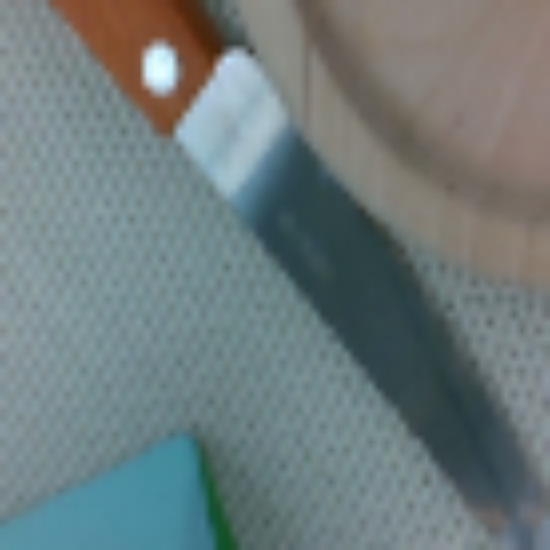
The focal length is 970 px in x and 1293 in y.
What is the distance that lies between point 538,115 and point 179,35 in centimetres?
5.9

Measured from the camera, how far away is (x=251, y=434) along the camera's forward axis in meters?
0.185

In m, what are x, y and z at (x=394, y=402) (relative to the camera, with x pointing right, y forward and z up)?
(0.022, 0.180, -0.018)

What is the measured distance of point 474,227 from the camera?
0.158 meters

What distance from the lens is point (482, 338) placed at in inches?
7.01

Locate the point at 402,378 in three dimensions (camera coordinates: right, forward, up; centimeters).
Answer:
(2.3, 17.9, -1.4)

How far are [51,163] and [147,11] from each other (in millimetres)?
29

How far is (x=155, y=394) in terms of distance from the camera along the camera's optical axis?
7.18 inches

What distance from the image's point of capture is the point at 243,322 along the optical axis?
0.585 feet

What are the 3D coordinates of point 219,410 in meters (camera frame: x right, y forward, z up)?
(-0.011, 0.184, -0.019)

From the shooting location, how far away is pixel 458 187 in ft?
0.519

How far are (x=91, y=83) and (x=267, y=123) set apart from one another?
0.031 metres

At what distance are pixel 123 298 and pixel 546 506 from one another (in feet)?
0.275

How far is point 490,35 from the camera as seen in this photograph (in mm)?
155

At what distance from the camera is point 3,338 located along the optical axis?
0.178 m

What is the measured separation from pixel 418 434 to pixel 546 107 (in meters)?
0.051

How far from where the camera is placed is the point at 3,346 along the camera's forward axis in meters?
0.179

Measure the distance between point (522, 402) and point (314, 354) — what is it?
0.126 ft
